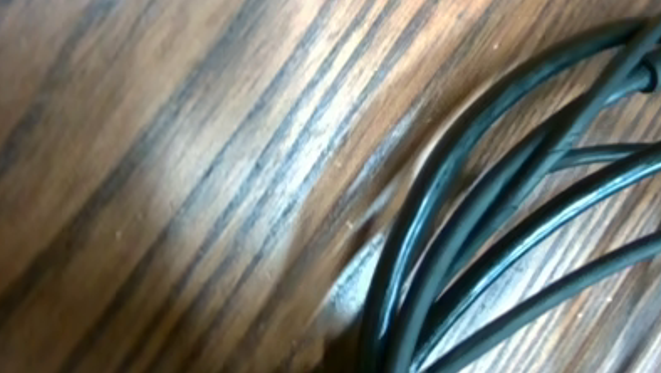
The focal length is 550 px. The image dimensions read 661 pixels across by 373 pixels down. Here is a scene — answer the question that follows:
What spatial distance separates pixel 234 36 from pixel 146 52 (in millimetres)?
12

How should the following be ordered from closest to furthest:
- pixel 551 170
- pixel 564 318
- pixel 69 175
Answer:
pixel 69 175, pixel 551 170, pixel 564 318

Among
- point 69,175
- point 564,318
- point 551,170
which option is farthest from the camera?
point 564,318

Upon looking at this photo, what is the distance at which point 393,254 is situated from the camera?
90 millimetres

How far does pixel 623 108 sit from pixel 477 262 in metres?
0.050

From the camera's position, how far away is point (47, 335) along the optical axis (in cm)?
7.8

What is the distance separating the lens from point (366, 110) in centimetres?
8.9

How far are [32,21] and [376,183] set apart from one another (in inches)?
2.08

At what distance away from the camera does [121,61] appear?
74 mm

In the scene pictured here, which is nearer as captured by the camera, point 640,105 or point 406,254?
point 406,254

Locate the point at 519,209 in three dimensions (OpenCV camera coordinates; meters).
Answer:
(0.037, 0.004, 0.105)

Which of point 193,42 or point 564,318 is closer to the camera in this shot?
point 193,42

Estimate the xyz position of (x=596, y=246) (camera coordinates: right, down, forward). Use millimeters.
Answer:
(61, 14, 119)

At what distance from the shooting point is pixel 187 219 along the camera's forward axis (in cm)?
8.2

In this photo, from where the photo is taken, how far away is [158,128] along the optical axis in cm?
7.7

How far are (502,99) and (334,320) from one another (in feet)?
0.159

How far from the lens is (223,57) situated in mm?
79

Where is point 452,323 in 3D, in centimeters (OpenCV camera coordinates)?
(2.2, 2.4, 9.4)

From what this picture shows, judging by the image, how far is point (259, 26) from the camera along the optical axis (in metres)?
0.079

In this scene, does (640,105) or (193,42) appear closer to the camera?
(193,42)

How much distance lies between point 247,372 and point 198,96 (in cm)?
4.5

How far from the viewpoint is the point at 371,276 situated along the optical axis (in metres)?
0.097
